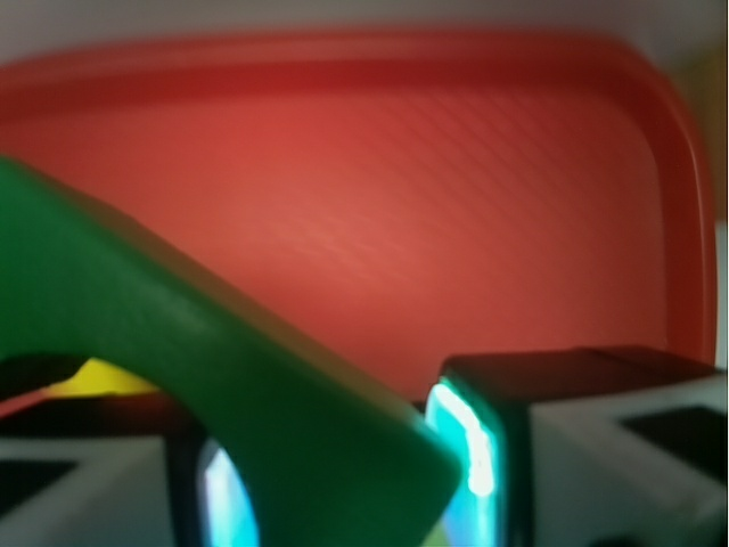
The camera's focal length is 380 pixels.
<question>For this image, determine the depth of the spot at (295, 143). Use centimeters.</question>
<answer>About 14.2 cm</answer>
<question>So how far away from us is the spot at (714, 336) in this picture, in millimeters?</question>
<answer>About 150 mm</answer>
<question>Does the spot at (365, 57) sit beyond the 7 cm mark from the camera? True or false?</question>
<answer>True</answer>
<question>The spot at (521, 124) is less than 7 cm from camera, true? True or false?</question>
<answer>False</answer>
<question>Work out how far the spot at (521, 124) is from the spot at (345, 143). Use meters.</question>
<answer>About 0.072 m</answer>
